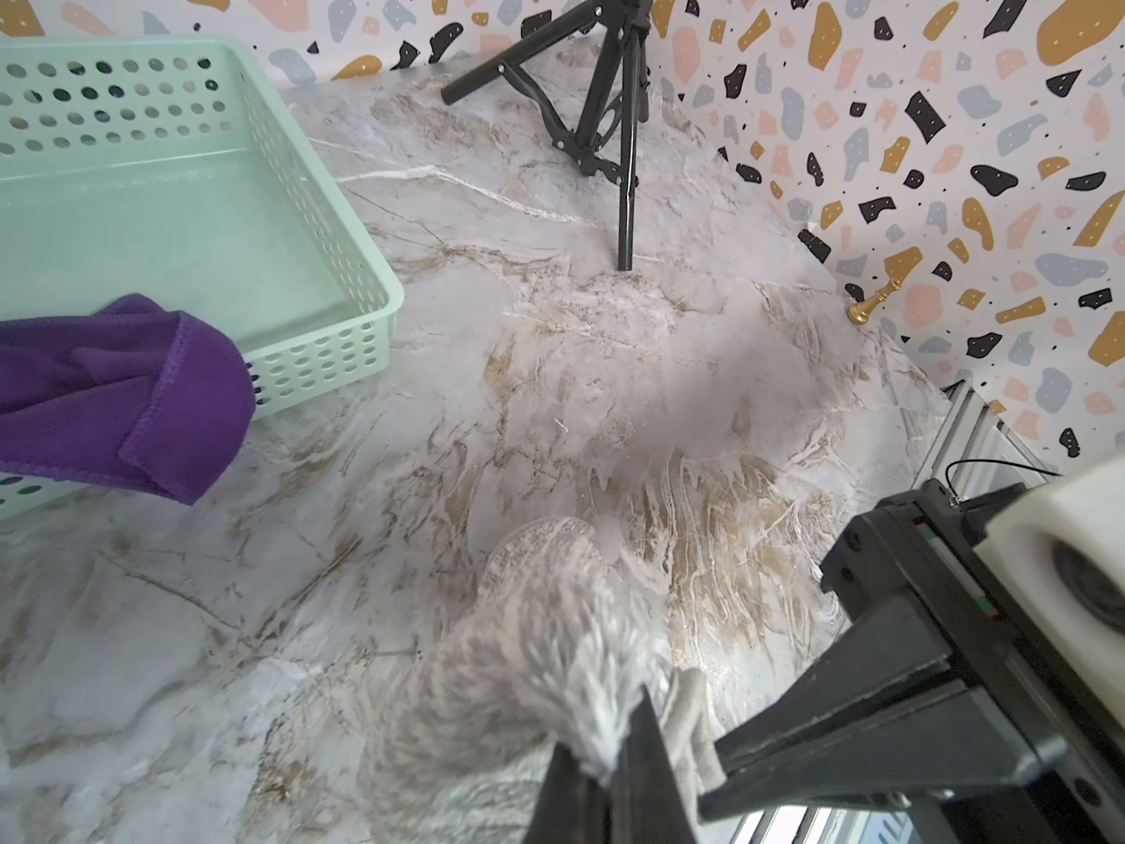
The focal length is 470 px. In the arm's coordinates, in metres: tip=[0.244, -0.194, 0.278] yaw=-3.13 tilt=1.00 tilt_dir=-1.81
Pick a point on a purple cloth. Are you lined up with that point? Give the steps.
Purple cloth: pixel (115, 397)
Where the gripper would land, going straight down: (469, 702)
Error right in the image ~ -0.204 m
Error up in the image ~ 0.132 m
Image right, in the arm's axes = (cos(yaw), sin(yaw)) = (cos(-3.13), sin(-3.13)) = (-1.000, -0.012)
Image up, in the arm's axes = (-sin(yaw), cos(yaw)) = (0.012, -1.000)
Move = error right * image right + error up * image up = -0.204 * (-1.000, -0.012) + 0.132 * (0.012, -1.000) = (0.206, -0.130) m
Target = tip + move = (0.244, -0.194) + (0.206, -0.130) = (0.450, -0.324) m
Length of the move = sqrt(0.206**2 + (-0.130)**2) = 0.244 m
Lined up (within 0.02 m)? 0.244 >= 0.02, so no
